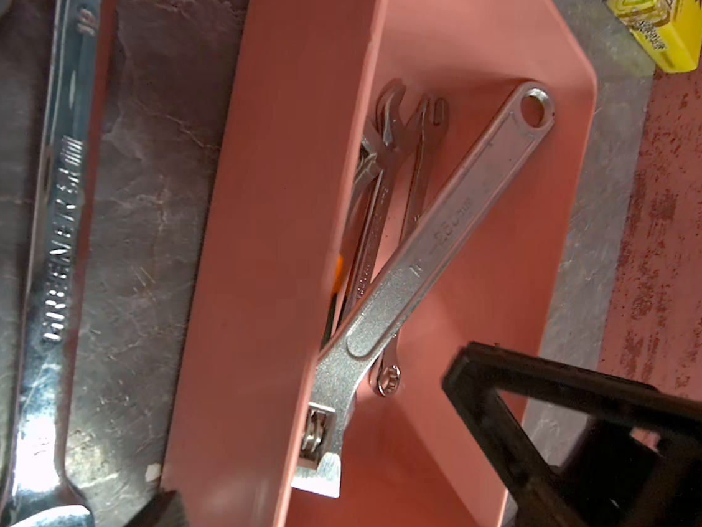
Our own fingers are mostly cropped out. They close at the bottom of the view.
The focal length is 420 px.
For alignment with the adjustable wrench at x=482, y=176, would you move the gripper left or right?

right

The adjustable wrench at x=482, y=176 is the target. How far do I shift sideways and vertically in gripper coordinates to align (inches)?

2.5 right, then 1.3 up

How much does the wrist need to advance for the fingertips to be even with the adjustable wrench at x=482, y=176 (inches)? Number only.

5.4

